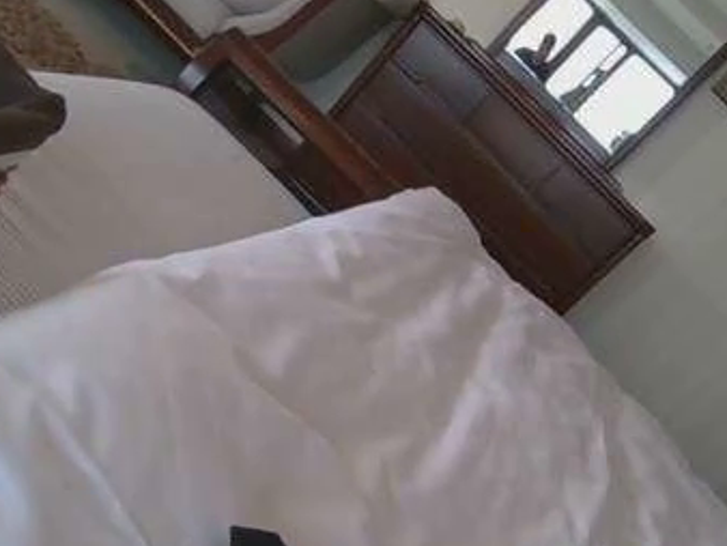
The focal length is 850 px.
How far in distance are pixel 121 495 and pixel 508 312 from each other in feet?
3.52

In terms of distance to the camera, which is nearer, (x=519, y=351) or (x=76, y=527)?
(x=76, y=527)

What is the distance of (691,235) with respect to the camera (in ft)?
11.28

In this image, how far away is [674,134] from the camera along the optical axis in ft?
11.16

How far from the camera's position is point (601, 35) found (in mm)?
3382

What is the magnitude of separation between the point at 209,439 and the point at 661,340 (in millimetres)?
3354

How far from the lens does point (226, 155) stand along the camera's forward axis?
1.56 meters

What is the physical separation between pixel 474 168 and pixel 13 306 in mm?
2505

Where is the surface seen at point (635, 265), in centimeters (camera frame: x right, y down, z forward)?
(110.6, -2.5, 349.8)

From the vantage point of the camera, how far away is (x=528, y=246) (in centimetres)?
310.8

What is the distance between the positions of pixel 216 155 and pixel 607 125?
7.518ft

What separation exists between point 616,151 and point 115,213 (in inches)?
108.34

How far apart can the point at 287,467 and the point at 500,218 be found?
2.69 m

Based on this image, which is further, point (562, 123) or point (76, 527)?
point (562, 123)

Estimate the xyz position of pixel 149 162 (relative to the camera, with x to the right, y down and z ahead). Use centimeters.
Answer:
(-30.8, -15.7, 124.5)

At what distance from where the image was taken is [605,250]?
3055mm

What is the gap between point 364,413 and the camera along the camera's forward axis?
0.66 m

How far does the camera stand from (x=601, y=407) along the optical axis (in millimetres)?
1364

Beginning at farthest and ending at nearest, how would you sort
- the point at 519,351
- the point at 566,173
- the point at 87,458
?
1. the point at 566,173
2. the point at 519,351
3. the point at 87,458

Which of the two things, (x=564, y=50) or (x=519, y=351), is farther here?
(x=564, y=50)

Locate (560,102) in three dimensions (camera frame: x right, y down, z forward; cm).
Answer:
(77.1, -66.2, 344.8)

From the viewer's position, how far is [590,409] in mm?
1262

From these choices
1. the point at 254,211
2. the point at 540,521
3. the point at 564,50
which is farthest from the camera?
the point at 564,50
